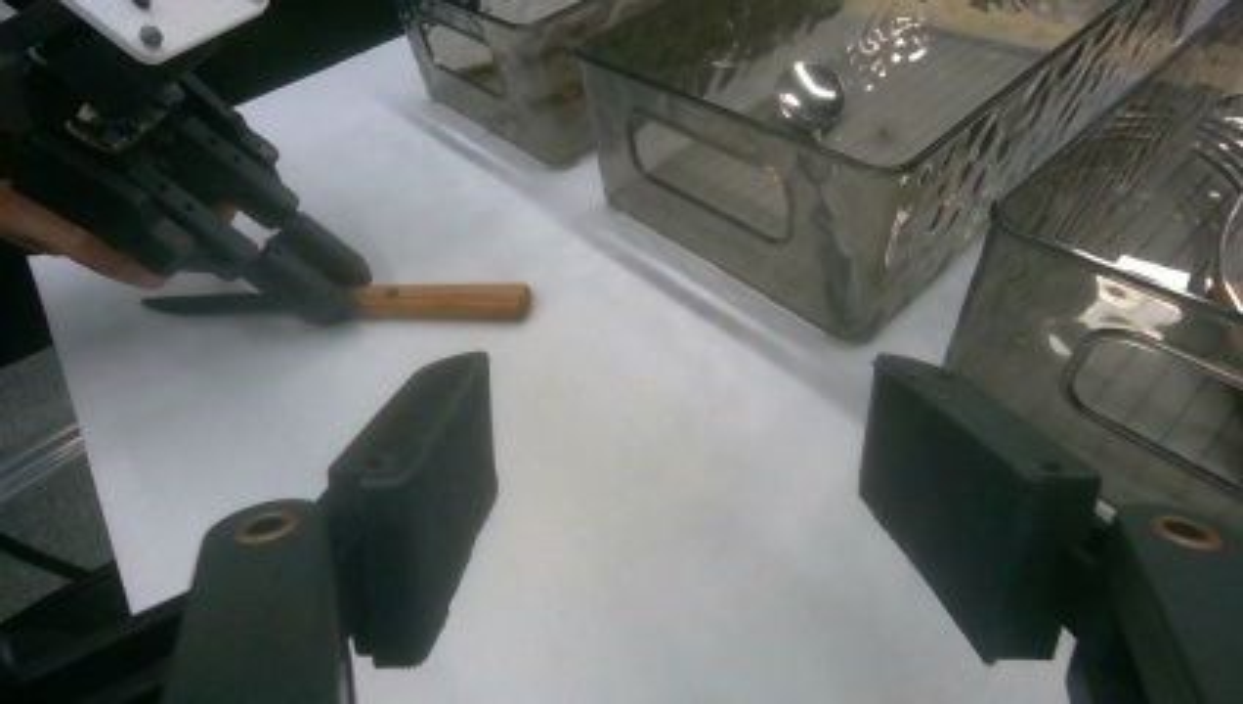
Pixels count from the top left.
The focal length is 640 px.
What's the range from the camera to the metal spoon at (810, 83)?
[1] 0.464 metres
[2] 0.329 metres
2
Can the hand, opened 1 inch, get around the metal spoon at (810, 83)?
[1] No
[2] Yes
1
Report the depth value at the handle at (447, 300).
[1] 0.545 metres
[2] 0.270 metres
2
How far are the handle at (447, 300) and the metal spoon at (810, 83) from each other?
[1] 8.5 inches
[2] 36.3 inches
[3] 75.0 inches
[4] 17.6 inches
1
